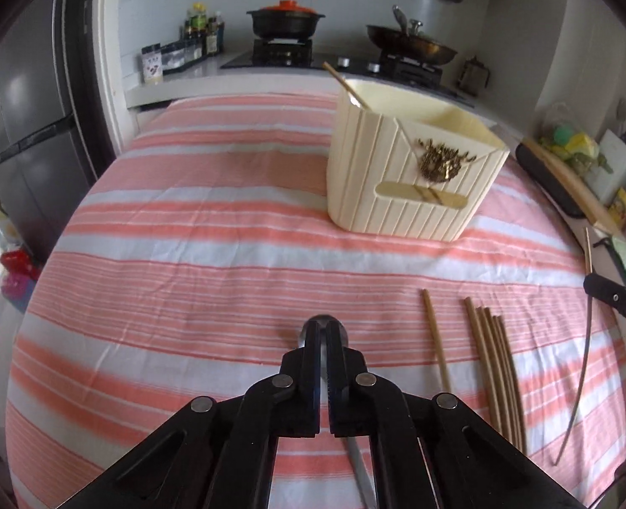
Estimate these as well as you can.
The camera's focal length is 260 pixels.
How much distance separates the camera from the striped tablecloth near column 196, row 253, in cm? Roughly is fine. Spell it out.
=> twenty-two centimetres
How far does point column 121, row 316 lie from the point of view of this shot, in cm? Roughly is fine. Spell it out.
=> seventeen centimetres
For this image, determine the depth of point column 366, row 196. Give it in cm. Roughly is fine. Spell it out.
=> twenty-two centimetres
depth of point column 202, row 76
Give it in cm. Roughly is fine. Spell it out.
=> forty-seven centimetres
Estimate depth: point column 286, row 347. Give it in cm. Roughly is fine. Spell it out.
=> eighteen centimetres
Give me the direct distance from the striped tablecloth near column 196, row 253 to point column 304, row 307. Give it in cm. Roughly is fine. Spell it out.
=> eleven centimetres
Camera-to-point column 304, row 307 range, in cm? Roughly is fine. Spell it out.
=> twenty centimetres
